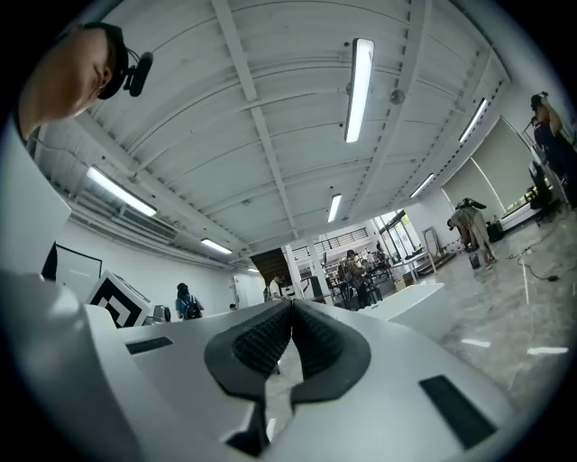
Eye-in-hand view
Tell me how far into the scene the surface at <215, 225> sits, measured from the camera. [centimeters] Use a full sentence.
The range from the camera to the surface at <215, 225> is 277 cm.

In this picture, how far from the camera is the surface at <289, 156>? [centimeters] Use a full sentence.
The surface at <289, 156> has a depth from the camera of 188 cm.

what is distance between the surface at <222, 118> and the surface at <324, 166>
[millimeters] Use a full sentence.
A string stretched from the surface at <222, 118> to the surface at <324, 166> would measure 1725 mm.

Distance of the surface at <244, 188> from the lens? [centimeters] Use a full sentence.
Looking through the camera, the surface at <244, 188> is about 220 cm away.

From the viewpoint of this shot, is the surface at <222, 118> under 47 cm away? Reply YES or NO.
NO

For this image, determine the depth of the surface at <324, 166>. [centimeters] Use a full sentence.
Measured from the camera, the surface at <324, 166> is 224 cm away.

